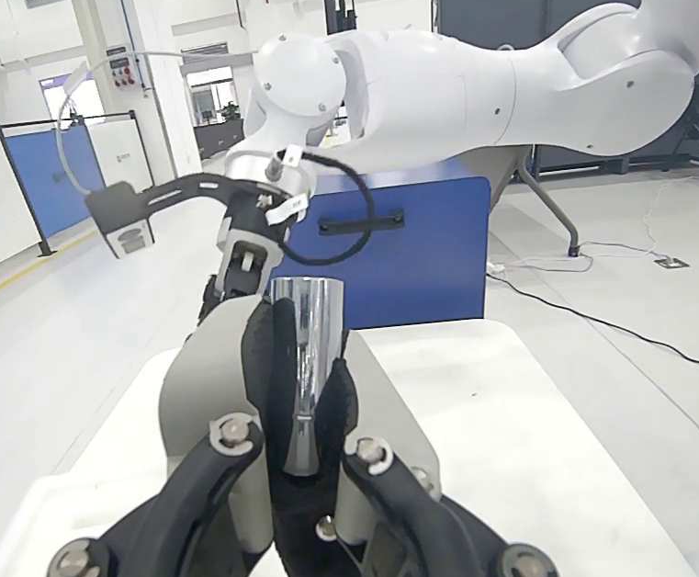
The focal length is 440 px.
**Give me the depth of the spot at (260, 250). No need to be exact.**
Approx. 0.34 metres

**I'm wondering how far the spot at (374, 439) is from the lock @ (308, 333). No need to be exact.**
Approx. 0.03 metres

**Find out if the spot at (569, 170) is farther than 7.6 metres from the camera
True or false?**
False

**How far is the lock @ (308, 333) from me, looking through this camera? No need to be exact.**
Approx. 0.11 metres

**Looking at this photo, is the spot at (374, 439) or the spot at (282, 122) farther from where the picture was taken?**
The spot at (282, 122)

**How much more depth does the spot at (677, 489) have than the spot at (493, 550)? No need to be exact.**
Approx. 1.03 metres

